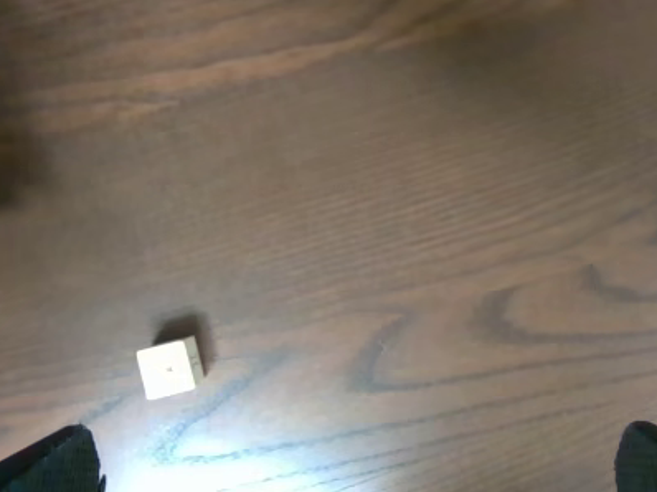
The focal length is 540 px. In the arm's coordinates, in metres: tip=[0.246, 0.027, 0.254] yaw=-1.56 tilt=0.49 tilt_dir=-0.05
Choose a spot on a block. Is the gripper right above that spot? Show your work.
Block: at (169, 362)
Spot straight below the gripper: (339, 342)
Gap right in the image: about -0.104 m
Gap up in the image: about -0.010 m
Image right, in the arm's axes = (cos(yaw), sin(yaw)) = (cos(-1.56), sin(-1.56)) = (0.011, -1.000)
Image up, in the arm's axes = (-sin(yaw), cos(yaw)) = (1.000, 0.011)
Move = gap right * image right + gap up * image up = -0.104 * (0.011, -1.000) + (-0.010) * (1.000, 0.011) = (-0.011, 0.104) m
Target = tip + move = (0.246, 0.027) + (-0.011, 0.104) = (0.235, 0.131) m
Distance to move = sqrt((-0.011)^2 + 0.104^2) = 0.105 m
Lined up (within 0.02 m)? 0.105 >= 0.02, so no
